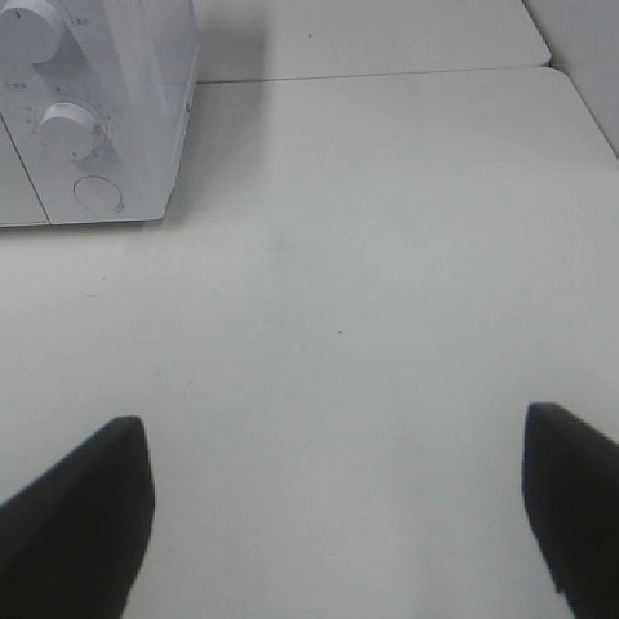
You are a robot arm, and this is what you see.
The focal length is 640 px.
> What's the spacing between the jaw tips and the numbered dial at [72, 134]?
About 39.0 centimeters.
